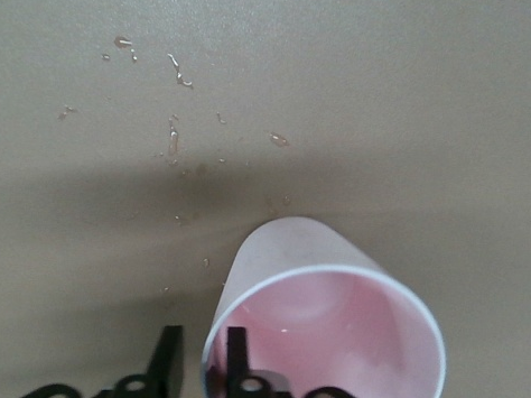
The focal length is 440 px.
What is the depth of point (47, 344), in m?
0.211
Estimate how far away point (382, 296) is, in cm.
17.8
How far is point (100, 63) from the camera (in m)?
0.180
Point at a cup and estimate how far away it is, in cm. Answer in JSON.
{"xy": [328, 320], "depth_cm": 20.3}
